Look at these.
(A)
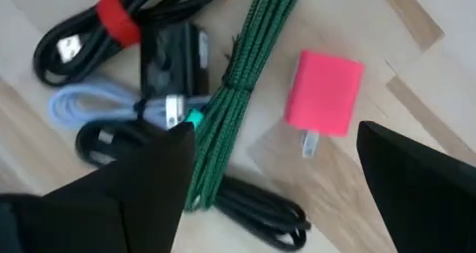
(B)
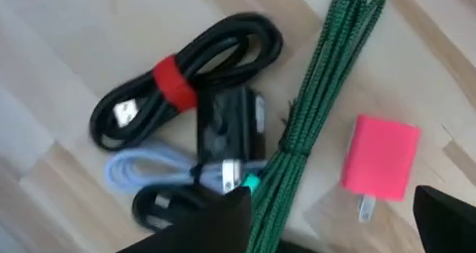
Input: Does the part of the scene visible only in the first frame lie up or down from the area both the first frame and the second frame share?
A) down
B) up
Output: A)
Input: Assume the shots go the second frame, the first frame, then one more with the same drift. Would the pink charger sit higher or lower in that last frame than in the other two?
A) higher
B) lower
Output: A)
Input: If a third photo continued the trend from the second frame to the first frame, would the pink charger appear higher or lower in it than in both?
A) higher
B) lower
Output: A)
